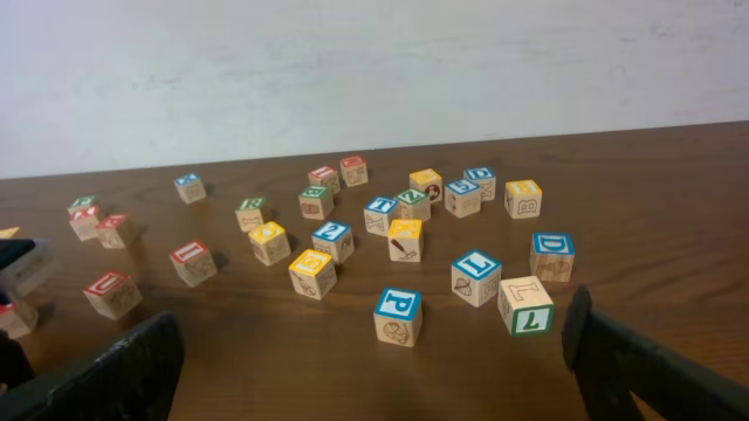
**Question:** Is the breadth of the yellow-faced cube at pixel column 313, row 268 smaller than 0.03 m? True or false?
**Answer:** False

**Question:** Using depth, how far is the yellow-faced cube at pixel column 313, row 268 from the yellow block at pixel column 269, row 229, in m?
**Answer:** About 0.086 m

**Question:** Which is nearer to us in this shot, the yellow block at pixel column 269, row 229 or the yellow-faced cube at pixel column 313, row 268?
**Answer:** The yellow-faced cube

